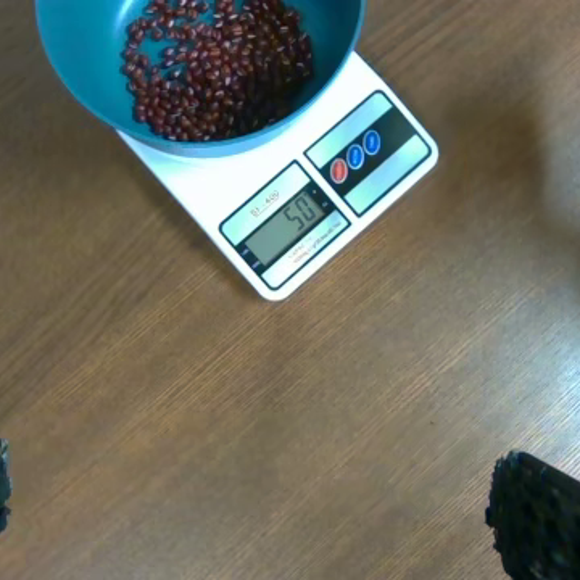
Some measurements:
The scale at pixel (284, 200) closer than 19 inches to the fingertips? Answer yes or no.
yes
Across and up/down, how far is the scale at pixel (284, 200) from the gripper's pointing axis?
0.6 inches right and 0.9 inches down
